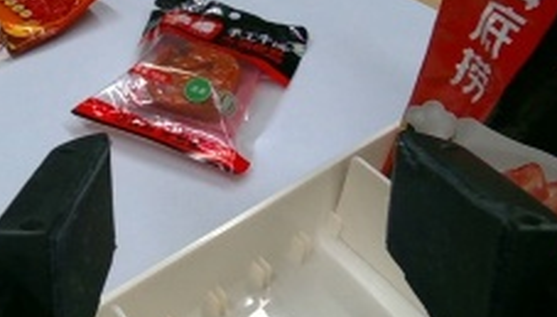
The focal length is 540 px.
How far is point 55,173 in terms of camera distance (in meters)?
0.083

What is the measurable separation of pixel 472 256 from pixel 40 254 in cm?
5.9

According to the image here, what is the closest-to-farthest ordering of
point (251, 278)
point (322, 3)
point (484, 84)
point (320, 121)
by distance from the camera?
point (484, 84), point (251, 278), point (320, 121), point (322, 3)

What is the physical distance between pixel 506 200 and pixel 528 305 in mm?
14

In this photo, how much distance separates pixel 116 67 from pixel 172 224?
0.140 m

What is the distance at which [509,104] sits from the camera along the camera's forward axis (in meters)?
0.205

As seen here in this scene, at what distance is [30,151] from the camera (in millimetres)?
298

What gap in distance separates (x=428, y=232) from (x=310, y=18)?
0.355m

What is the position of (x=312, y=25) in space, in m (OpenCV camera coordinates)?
(0.026, -0.103, 0.417)

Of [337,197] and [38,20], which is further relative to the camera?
[38,20]

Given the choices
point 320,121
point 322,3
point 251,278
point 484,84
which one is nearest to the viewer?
point 484,84

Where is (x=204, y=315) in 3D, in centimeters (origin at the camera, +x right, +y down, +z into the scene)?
(-3.3, 6.8, 23.4)

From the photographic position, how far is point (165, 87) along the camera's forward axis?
12.47 inches

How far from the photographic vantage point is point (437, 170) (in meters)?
0.088

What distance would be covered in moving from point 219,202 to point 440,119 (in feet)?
0.395

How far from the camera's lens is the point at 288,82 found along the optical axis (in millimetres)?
361

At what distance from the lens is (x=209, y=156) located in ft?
0.974

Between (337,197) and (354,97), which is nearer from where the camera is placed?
(337,197)

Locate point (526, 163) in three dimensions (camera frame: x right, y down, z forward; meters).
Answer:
(0.087, 0.001, 0.204)

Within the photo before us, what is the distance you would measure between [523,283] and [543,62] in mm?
140

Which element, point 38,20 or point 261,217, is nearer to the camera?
point 261,217

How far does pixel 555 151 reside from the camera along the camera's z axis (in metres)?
0.194

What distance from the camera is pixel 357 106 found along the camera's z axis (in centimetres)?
35.6
